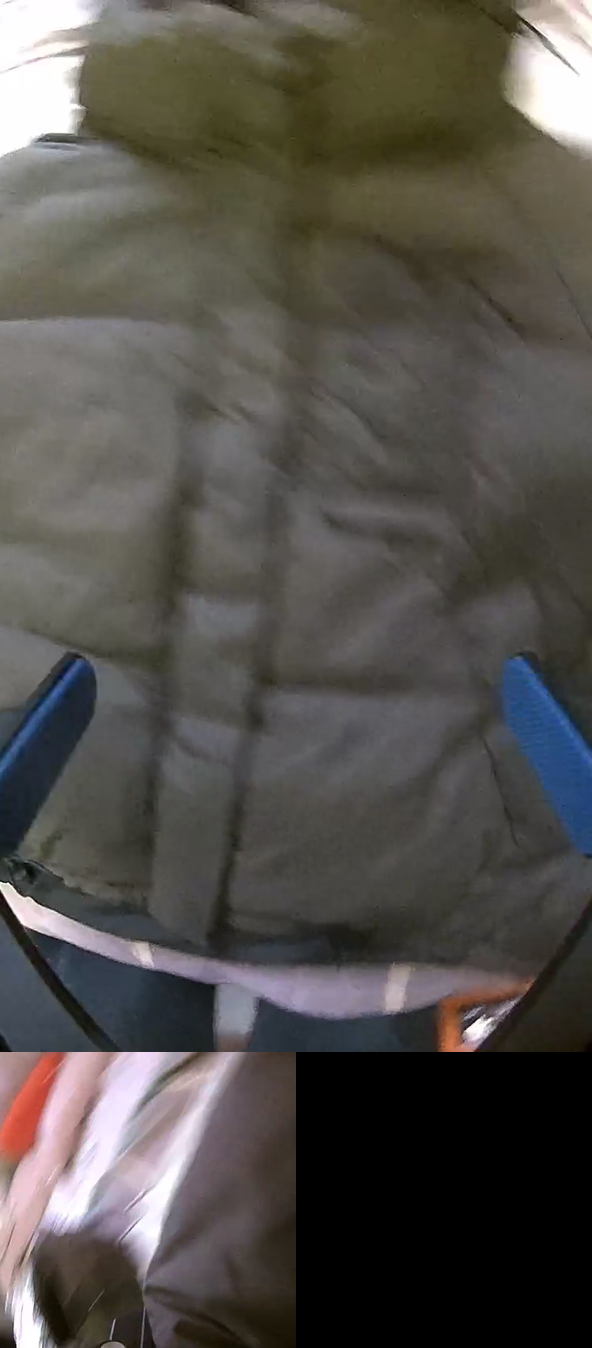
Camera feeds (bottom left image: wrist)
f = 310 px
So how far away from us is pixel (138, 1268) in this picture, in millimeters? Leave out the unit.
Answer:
505
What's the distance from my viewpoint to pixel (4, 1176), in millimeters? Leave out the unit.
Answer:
1378
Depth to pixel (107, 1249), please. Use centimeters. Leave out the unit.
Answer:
55.9
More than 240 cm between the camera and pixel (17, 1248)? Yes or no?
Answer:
no
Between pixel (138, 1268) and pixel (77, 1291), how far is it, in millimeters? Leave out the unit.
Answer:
123
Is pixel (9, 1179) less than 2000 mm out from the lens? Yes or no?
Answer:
yes
